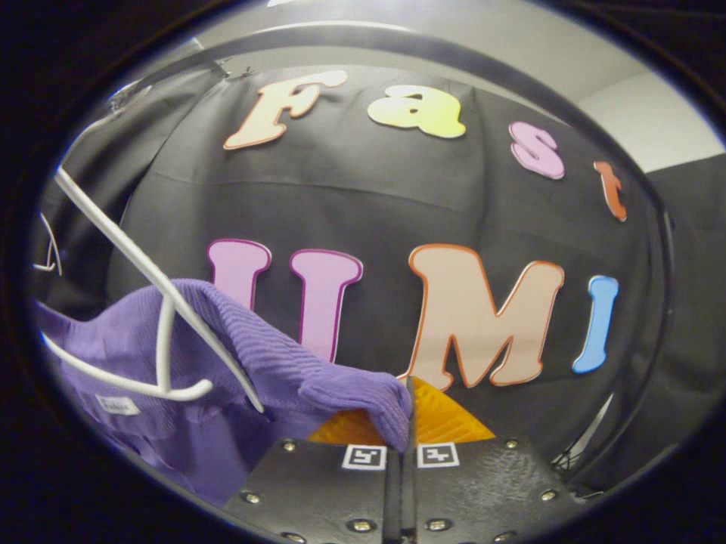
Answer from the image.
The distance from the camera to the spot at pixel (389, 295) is 15 inches.
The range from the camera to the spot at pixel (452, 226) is 16 inches.
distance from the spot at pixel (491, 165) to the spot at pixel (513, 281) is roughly 12 inches
